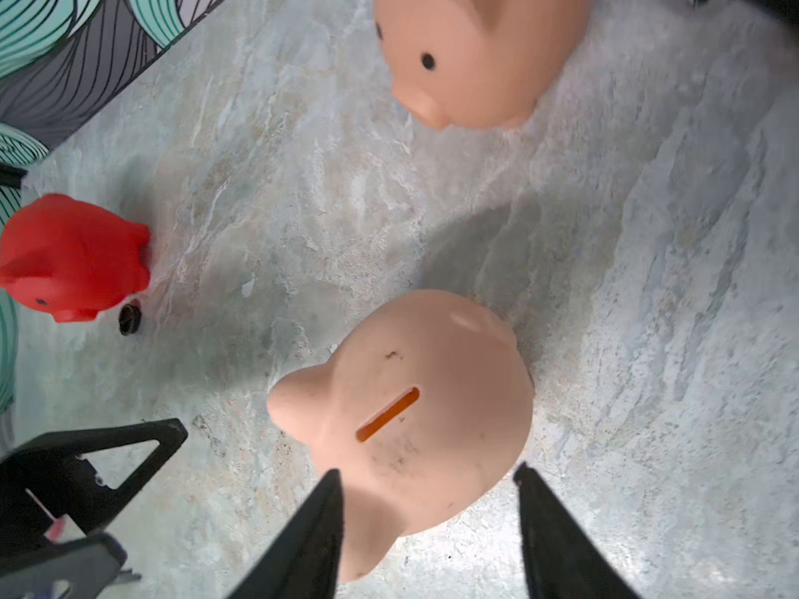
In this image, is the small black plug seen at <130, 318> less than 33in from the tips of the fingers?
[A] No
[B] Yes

B

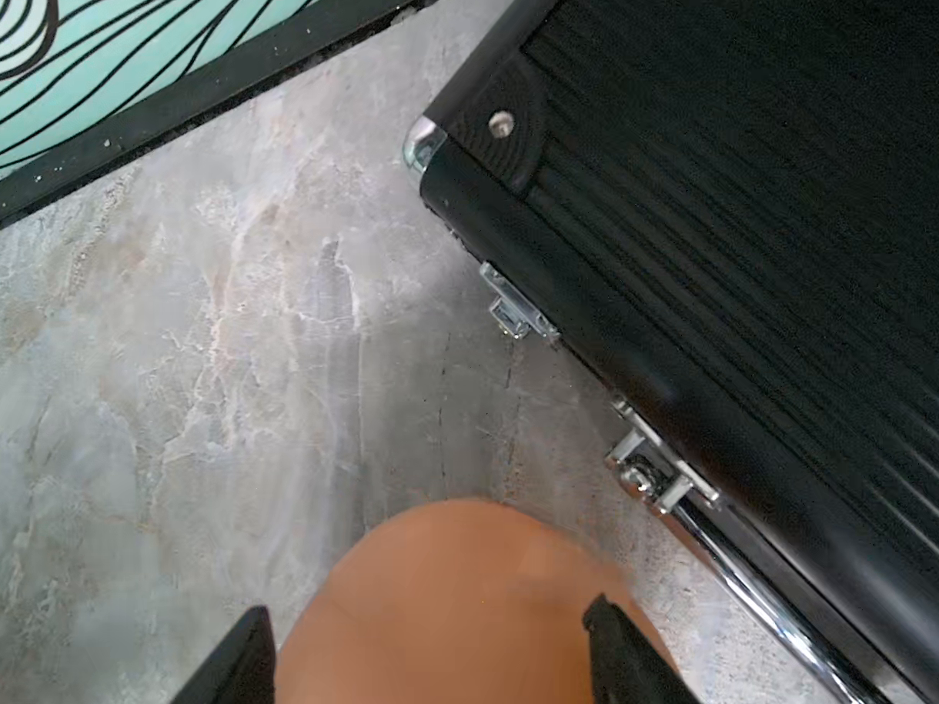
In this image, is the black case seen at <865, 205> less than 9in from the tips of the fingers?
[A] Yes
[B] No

A

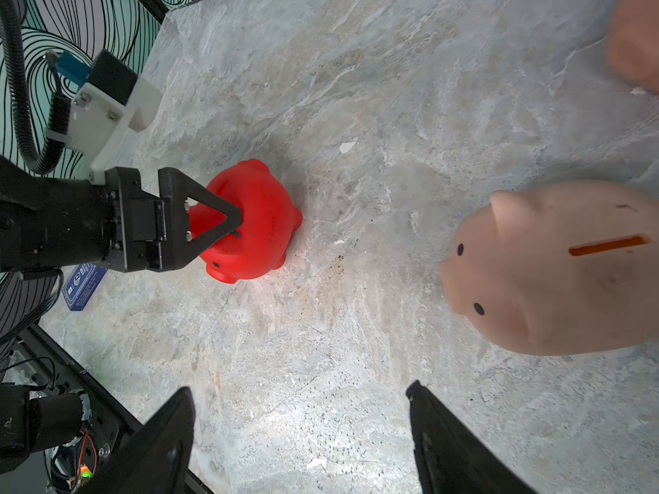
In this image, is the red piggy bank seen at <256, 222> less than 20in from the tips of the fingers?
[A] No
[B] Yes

B

